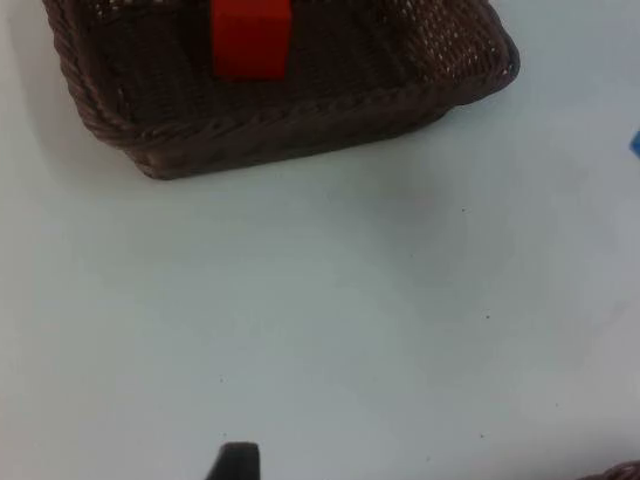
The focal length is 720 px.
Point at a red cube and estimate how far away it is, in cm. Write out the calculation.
Location: (249, 38)
Edge pixels: (211, 40), (289, 40)
Size in the image = 289 − 211 = 78 px
True size ≈ 5.2 cm
Distance = focal length × true size ÷ size in the image = 720 × 5.2 ÷ 78 = 48.0 cm
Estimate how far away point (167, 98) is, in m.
0.50
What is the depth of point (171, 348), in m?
0.42
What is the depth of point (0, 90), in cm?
49.9
